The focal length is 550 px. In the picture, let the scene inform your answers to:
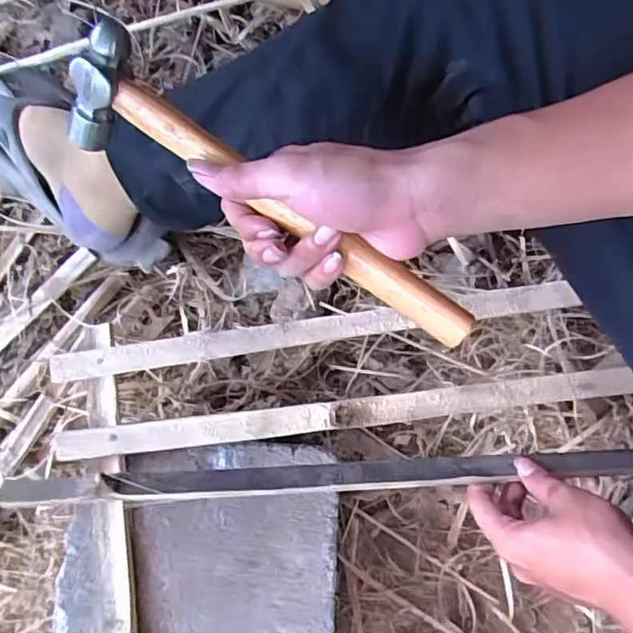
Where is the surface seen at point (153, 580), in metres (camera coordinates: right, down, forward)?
(-0.122, 0.198, 0.427)

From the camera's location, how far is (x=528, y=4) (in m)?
0.337

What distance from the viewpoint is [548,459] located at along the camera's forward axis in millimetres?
430

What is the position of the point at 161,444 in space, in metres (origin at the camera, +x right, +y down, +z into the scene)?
(-0.122, 0.101, 0.443)

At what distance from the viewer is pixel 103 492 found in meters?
0.418

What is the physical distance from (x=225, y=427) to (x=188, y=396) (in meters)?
0.100

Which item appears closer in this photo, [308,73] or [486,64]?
[486,64]

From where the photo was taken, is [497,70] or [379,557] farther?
[379,557]

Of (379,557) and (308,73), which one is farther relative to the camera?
(379,557)

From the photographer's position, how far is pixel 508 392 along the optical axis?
45.9cm

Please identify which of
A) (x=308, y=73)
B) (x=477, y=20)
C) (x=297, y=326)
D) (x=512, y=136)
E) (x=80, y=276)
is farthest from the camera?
(x=80, y=276)

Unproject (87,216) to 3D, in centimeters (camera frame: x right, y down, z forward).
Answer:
(-21.8, -9.5, 53.4)

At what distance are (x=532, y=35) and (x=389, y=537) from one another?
16.97 inches

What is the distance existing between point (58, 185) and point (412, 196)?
0.393 metres

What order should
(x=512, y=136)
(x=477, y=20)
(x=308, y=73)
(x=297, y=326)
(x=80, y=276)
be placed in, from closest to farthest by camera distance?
1. (x=512, y=136)
2. (x=477, y=20)
3. (x=308, y=73)
4. (x=297, y=326)
5. (x=80, y=276)

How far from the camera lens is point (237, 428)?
44.7cm

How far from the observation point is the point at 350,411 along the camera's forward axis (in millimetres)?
451

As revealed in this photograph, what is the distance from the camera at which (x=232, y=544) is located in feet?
1.442

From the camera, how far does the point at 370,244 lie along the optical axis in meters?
0.315

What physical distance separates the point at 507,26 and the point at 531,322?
27.3cm

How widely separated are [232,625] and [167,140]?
0.350 metres

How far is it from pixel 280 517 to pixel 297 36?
1.223 feet

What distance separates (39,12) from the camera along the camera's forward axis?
2.455 feet
